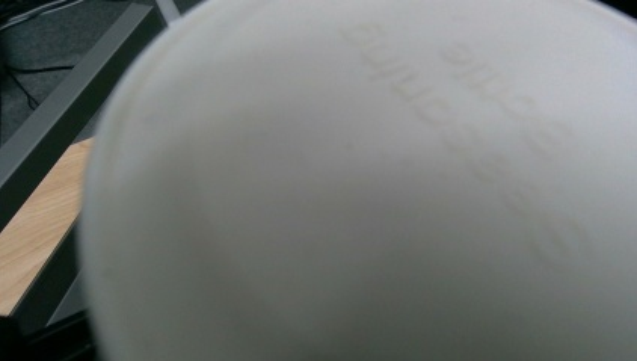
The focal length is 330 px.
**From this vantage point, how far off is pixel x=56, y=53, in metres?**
1.67 meters

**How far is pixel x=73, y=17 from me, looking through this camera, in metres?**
1.81 meters

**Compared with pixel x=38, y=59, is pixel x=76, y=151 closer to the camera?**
Yes

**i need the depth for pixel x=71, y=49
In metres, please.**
1.69 meters

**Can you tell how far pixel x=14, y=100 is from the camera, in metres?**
1.50 meters

